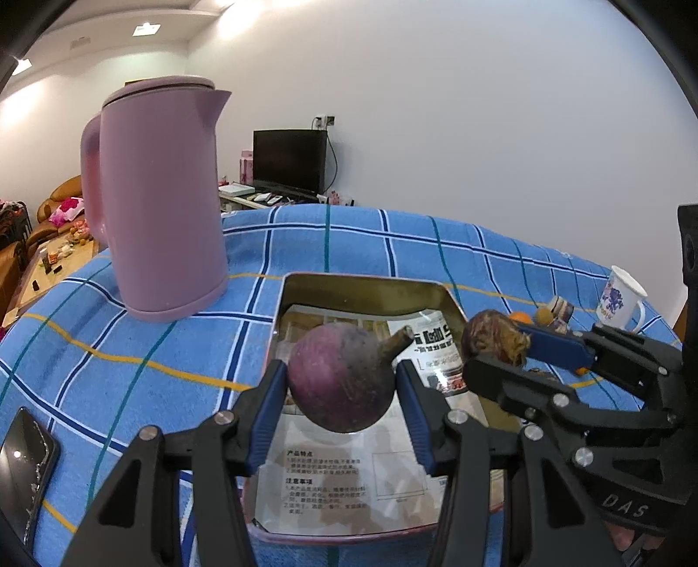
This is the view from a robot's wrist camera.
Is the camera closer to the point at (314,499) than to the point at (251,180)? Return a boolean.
True
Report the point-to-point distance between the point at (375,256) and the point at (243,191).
They're about 1959 millimetres apart.
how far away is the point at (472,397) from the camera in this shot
About 174 millimetres from the camera.
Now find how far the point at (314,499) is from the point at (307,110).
Approximately 2063 millimetres.
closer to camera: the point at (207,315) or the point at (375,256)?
The point at (207,315), by the look of it.
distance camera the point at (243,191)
1905 millimetres, roughly.
